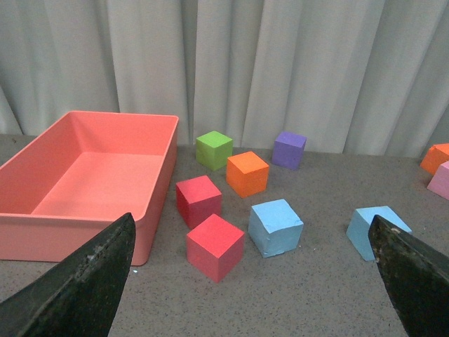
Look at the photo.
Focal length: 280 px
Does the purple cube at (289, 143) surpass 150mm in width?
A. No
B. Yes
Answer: A
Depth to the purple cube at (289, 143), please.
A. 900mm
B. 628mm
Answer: B
